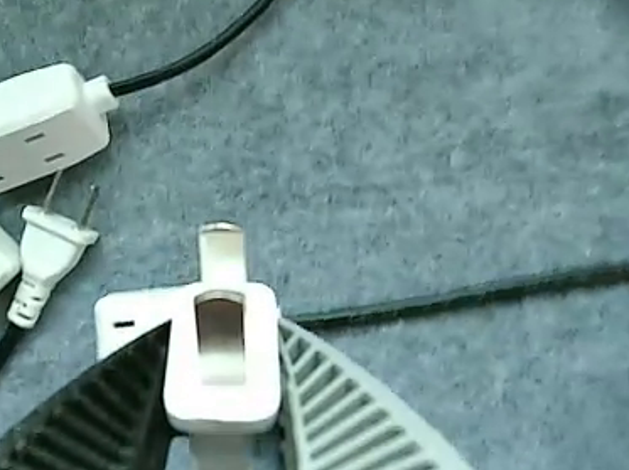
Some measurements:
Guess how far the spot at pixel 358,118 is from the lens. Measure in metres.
0.252 m
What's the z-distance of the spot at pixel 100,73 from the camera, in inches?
10.5 in
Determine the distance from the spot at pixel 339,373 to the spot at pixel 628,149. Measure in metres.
0.159 m
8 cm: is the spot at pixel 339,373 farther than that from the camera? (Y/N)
Y
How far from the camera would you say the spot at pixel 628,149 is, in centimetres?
24.2 cm
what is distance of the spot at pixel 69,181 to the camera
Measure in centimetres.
26.8 cm
